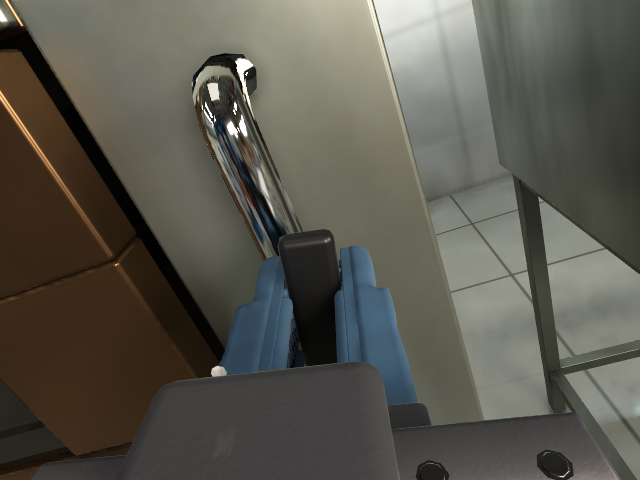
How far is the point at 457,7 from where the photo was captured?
7.969 ft

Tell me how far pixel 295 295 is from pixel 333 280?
0.045ft

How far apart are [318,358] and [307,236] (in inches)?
1.89

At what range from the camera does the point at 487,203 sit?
268.1 centimetres

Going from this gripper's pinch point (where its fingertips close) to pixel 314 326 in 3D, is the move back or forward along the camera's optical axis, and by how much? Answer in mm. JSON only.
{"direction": "back", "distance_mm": 19}

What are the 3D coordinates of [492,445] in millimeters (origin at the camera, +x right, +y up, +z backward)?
(27, -32, -64)

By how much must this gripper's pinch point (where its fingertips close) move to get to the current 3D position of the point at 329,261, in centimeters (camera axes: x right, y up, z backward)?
(0.3, 1.0, 3.0)

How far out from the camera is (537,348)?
158.5 centimetres

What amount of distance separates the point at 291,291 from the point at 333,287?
0.045ft

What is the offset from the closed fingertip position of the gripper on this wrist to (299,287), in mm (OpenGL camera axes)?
(-7, 1, 26)

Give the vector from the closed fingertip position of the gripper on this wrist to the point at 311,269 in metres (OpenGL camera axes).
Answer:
(-0.003, 0.007, 0.029)

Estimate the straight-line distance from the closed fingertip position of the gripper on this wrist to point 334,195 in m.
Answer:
0.071

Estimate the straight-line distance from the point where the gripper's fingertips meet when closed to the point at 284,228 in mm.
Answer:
27

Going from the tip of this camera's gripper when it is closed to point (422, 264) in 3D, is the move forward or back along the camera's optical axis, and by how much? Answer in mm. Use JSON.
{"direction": "forward", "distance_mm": 77}

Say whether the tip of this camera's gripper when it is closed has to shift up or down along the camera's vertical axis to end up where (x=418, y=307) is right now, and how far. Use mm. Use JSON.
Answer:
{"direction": "down", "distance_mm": 25}

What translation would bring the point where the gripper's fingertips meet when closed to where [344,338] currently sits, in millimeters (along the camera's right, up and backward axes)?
(7, -10, 51)

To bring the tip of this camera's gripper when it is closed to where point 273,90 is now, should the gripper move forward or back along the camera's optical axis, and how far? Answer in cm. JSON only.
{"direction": "forward", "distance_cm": 3.5}

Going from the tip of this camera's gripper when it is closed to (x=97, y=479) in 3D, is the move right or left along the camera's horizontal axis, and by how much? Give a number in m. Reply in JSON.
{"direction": "left", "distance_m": 0.038}

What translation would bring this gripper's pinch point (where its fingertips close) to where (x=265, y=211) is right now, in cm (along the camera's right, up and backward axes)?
(-2.1, 2.8, -0.3)

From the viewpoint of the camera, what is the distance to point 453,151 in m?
2.826
